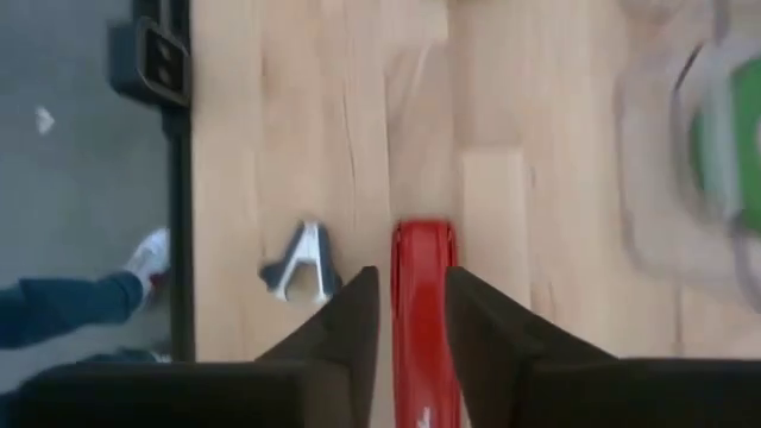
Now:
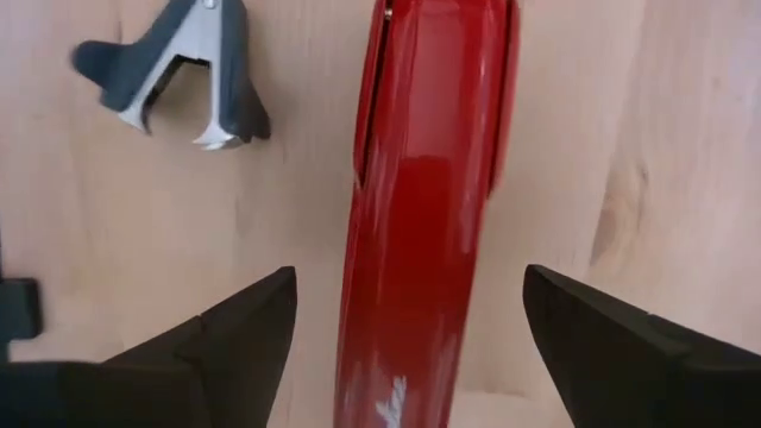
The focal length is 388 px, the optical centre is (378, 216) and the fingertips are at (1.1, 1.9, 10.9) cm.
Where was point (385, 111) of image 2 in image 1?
[403, 279]
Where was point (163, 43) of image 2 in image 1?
[290, 255]
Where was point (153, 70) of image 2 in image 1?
[287, 269]
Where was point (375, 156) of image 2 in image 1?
[401, 302]
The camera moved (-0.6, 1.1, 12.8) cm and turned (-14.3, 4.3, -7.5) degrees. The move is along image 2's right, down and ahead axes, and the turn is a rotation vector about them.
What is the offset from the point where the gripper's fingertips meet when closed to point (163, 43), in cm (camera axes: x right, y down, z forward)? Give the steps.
Match in image 1: (290, 255)
Lens distortion: small
Without the rotation = (290, 255) rotated by (14.3, -4.3, 7.5) degrees = (260, 143)
Parallax in y = 143 - 43 = 100 px
Pixels from centre = 143 - 216 = -73 px
Depth = (focal length * move down - pixels from centre * move ahead) / parallax = (388 * 1.1 - (-73) * 12.8) / 100 = (426.8 - (-934.4)) / 100 = 1361.2 / 100 = 13.6 cm
Right of the camera ≈ -7.6 cm
Down from the camera ≈ -6.2 cm
Offset = (right, down, depth) - fingertips = (-7.6, -6.2, 13.6) - (1.1, 1.9, 10.9) = (-8.7, -8.1, 2.7) cm
Between the fingers? no
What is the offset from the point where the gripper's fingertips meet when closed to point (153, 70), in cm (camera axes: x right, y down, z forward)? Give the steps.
Match in image 1: (287, 269)
Lens distortion: small
Without the rotation = (287, 269) rotated by (14.3, -4.3, 7.5) degrees = (256, 157)
Parallax in x = 256 - 153 = 103 px
Pixels from centre = 256 - 378 = -122 px
Depth = (focal length * move right - pixels from centre * move ahead) / parallax = (388 * (-0.6) - (-122) * 12.8) / 103 = (-232.8 - (-1561.6)) / 103 = 1328.8 / 103 = 12.9 cm
Right of the camera = (x - centre x) * depth / focal length = (153 - 378) * 12.9 / 388 = -7.5 cm
Down from the camera = (y - centre y) * depth / focal length = (70 - 216) * 12.9 / 388 = -4.9 cm
Offset = (right, down, depth) - fingertips = (-7.5, -4.9, 12.9) - (1.1, 1.9, 10.9) = (-8.6, -6.8, 2.0) cm
Between the fingers? no
